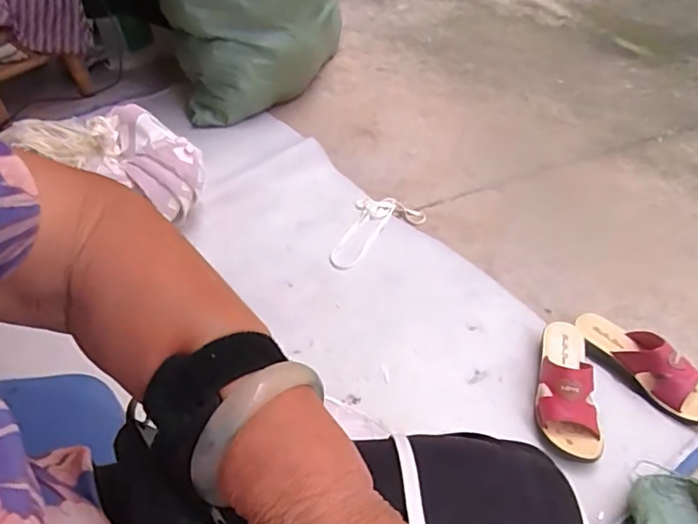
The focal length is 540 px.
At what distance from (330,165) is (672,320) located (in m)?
0.767

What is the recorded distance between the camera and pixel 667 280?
40.57 inches

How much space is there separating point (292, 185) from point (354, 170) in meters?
0.150

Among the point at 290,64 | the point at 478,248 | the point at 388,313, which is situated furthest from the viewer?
the point at 290,64

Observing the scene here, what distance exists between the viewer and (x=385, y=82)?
1656 mm

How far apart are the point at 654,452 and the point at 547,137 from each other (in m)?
0.904

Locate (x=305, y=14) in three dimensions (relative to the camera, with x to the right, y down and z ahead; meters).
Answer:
(-0.115, -0.649, 1.421)

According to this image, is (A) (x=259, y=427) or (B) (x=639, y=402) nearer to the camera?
(A) (x=259, y=427)

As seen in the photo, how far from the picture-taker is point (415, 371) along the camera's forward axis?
0.917 metres

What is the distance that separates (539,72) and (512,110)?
180 mm

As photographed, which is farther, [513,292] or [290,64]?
[290,64]

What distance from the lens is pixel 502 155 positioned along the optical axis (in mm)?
1365

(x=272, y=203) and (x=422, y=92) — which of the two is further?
(x=422, y=92)

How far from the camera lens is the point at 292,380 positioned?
222mm

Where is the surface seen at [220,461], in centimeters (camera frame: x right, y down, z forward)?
(-4.8, 7.5, 20.3)

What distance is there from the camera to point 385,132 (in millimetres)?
1363

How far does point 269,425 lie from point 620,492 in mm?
696

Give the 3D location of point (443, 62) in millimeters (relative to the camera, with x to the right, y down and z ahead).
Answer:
(292, -618, 1672)

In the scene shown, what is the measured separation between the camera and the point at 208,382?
0.217 m

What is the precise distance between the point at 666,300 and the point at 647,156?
502 mm

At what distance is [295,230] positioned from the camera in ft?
3.899

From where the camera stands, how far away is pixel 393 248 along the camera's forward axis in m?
1.087

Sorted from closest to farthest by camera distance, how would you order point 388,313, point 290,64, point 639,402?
point 639,402 < point 388,313 < point 290,64
